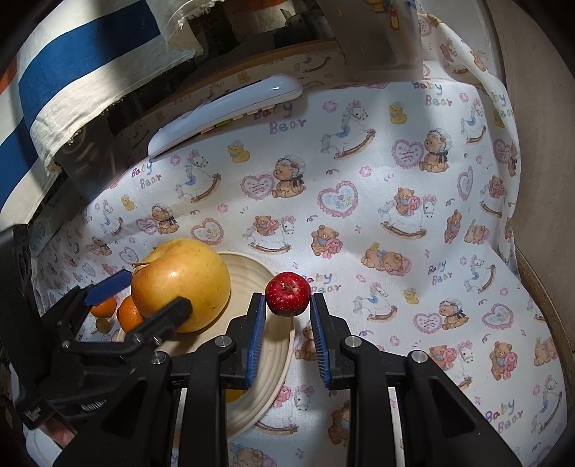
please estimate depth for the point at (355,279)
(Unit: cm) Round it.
Approximately 18 centimeters.
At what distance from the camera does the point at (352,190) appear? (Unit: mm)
Close to 178 millimeters.
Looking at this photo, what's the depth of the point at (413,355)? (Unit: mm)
64 millimeters.
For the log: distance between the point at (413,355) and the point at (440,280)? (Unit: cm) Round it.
Roughly 16 centimeters.
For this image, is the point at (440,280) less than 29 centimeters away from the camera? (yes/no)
yes
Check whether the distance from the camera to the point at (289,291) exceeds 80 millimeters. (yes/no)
yes
